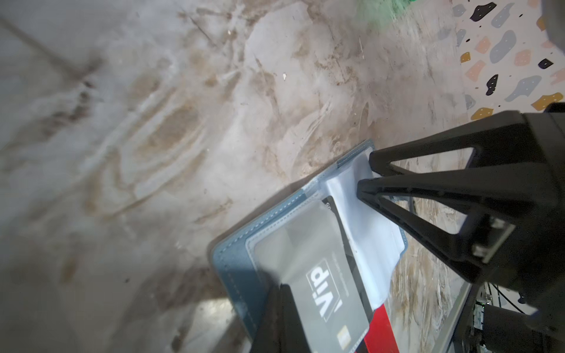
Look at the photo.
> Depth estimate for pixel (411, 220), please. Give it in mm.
128 mm
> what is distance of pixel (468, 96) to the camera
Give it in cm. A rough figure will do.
53 cm
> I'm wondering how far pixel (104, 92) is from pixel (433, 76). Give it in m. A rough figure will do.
0.43 m
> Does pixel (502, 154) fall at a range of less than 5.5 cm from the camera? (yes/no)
No
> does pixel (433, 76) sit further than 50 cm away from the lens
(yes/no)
No
